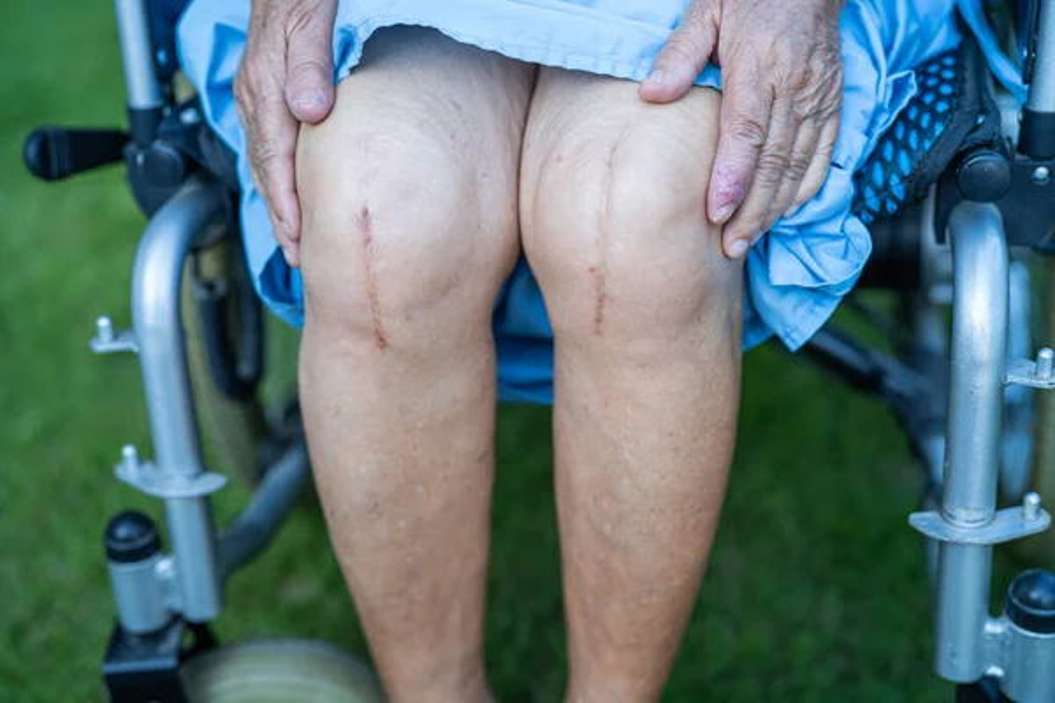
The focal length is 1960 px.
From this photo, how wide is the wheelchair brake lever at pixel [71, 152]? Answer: 2.9 centimeters
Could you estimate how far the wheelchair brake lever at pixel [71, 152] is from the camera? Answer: 122.2 centimeters
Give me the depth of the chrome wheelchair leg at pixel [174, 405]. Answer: 114.0 centimeters
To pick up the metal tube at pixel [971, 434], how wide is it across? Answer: 2.7 centimeters
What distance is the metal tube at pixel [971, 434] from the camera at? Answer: 105.1 centimeters
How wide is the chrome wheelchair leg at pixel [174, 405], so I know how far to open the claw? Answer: 2.7 centimeters
